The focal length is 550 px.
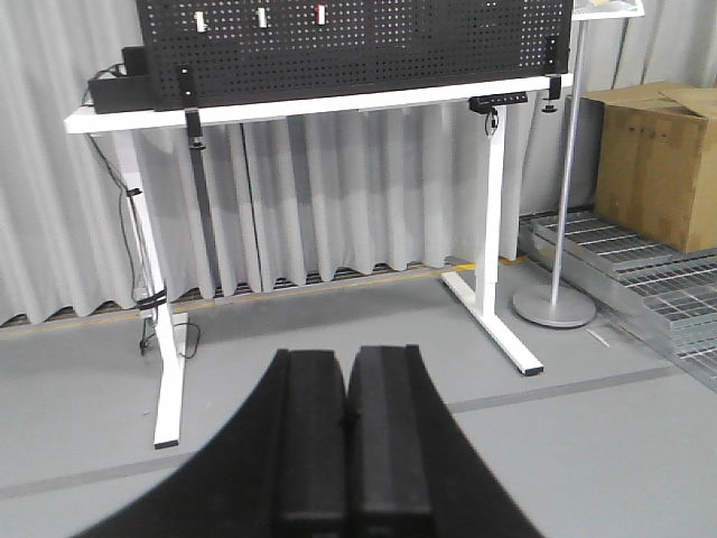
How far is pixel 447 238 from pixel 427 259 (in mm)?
119

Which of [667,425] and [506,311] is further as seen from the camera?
[506,311]

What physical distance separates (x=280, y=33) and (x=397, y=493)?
1.224 meters

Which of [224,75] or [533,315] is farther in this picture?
[533,315]

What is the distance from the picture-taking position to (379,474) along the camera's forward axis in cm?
8.4

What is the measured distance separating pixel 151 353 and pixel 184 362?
0.122 metres

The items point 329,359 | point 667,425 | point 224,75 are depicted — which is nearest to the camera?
point 329,359

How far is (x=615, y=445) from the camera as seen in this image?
4.445 feet

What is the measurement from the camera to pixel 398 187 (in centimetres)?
210.7

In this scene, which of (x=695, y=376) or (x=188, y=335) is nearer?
(x=695, y=376)

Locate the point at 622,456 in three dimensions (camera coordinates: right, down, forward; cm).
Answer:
(65.5, 50.0, 132.3)

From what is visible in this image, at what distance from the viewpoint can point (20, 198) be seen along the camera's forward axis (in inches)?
73.59

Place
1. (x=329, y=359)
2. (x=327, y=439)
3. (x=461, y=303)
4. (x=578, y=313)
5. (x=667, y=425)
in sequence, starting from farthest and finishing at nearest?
(x=461, y=303)
(x=578, y=313)
(x=667, y=425)
(x=329, y=359)
(x=327, y=439)

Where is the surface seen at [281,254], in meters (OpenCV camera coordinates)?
(-0.248, 0.034, 2.128)

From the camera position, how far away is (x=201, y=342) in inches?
73.45

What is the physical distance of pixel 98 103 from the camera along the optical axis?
118.3 centimetres

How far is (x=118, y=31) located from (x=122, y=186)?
56.4 cm

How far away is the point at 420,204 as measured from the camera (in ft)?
7.167

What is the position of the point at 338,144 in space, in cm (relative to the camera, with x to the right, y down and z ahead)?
(-2.7, -37.4, 201.8)

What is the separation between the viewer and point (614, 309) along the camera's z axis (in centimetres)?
185.0

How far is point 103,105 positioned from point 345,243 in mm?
1167

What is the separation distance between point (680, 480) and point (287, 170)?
1.439 metres

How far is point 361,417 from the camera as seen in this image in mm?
97
